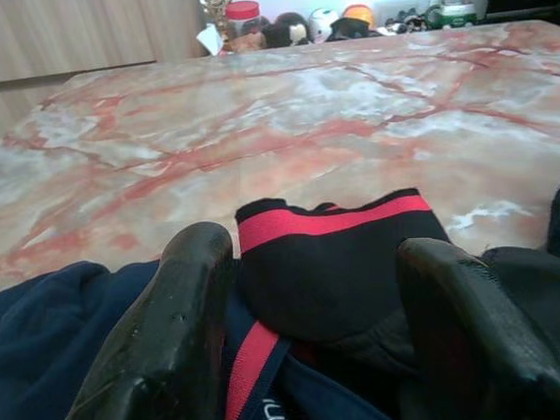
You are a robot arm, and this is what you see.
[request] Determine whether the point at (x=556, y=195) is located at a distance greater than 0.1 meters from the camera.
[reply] yep
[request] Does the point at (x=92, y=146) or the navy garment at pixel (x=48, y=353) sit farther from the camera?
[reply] It would be the point at (x=92, y=146).
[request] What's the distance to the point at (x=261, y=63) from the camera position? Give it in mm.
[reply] 657 millimeters or so.
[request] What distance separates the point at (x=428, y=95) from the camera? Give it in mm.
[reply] The camera is 466 millimeters from the point at (x=428, y=95).
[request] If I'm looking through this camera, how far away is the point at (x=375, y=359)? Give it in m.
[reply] 0.129 meters or so.
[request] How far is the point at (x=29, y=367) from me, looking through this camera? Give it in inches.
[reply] I'd say 6.1 inches.
